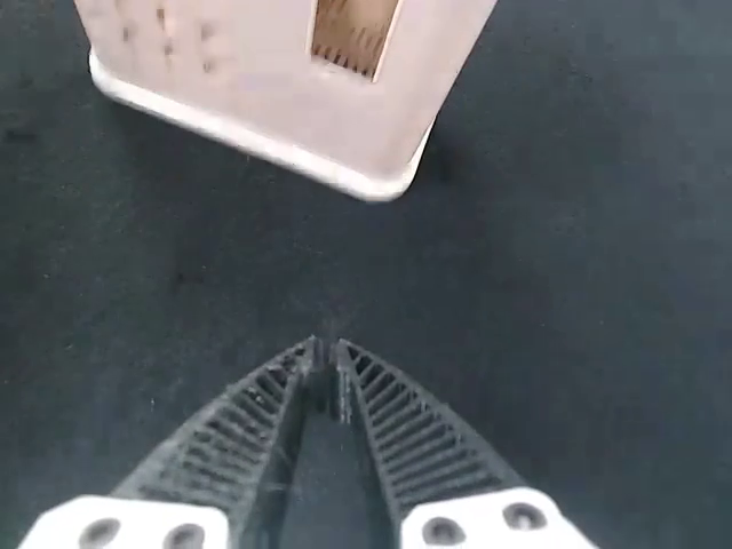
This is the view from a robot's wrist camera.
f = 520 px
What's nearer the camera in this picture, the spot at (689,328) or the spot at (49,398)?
It's the spot at (49,398).
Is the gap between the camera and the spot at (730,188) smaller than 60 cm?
Yes.
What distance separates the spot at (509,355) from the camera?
Estimated at 19.4 cm.
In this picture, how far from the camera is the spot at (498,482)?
It's 8.5 cm away.
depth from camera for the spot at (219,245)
About 19.0 cm.
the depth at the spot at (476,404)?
It's 18.6 cm away.
